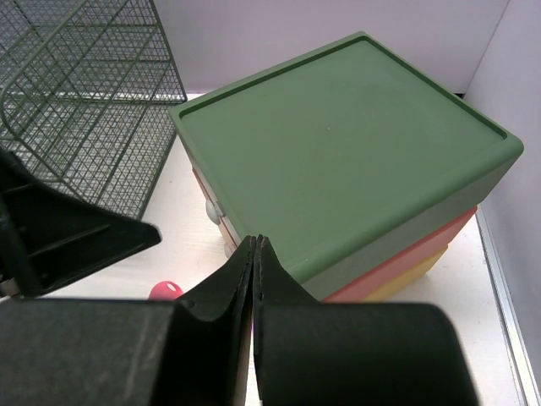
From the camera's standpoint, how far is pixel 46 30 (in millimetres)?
551

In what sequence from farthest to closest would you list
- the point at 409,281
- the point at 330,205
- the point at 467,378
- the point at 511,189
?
the point at 511,189 > the point at 409,281 > the point at 330,205 > the point at 467,378

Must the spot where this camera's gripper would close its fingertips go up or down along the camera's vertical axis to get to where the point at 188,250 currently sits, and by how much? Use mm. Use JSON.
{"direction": "down", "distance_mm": 42}

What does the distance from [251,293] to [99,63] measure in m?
0.657

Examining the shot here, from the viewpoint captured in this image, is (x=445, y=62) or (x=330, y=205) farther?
(x=445, y=62)

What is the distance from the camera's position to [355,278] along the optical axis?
24.2 cm

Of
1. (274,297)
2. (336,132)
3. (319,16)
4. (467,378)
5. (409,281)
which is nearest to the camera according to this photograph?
(467,378)

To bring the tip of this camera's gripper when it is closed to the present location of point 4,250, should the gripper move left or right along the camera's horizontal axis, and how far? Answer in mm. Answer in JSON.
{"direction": "left", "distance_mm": 138}

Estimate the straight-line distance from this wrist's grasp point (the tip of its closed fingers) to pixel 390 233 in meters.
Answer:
0.099

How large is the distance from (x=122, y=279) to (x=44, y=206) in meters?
0.264

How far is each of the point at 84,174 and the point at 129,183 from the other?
0.089 m

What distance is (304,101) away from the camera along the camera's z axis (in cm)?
27.0

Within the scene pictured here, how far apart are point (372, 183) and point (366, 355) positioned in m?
0.197

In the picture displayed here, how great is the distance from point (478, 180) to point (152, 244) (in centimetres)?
22.7

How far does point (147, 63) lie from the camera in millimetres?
580

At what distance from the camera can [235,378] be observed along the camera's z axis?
0.066 meters

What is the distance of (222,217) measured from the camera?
0.778ft

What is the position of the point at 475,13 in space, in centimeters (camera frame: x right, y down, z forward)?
(30.1, -28.5, 48.1)

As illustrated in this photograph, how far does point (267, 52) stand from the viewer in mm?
566

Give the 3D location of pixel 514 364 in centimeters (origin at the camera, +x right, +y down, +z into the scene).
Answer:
(25.7, 16.5, 34.5)

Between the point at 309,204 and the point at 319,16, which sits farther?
the point at 319,16

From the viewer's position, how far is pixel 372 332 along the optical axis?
1.26 inches

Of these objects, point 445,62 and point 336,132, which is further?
point 445,62

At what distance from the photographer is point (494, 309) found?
0.377 m

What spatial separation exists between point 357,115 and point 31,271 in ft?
0.788

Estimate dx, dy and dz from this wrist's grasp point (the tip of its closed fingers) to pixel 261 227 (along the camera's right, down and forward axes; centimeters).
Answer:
(0.1, -0.5, 5.6)

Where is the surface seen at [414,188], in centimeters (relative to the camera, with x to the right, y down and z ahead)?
(9.2, -1.3, 21.1)
